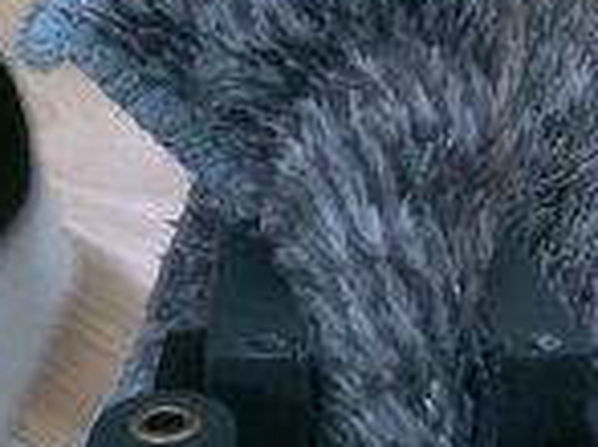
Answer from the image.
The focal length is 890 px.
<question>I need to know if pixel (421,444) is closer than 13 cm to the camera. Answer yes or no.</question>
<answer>yes</answer>
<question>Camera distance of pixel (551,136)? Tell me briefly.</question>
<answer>I'd say 11.9 cm.</answer>
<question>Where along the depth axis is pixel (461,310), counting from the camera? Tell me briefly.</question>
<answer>Estimated at 8.2 cm.</answer>
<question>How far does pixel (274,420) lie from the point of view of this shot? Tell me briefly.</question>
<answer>I'd say 7.8 cm.</answer>
